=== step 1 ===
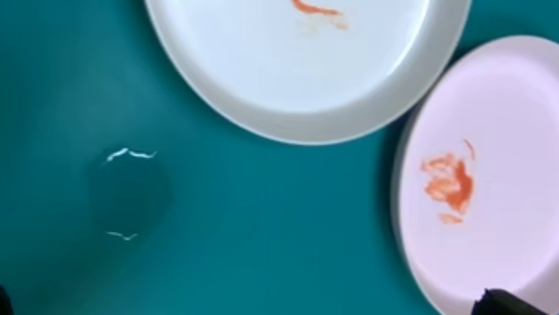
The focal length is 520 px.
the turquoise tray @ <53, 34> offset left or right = 87 mm left.
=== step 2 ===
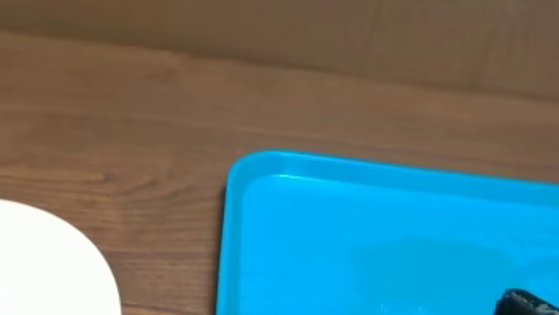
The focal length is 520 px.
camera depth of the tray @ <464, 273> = 349 mm.
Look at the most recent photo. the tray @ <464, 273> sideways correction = 151 mm right.
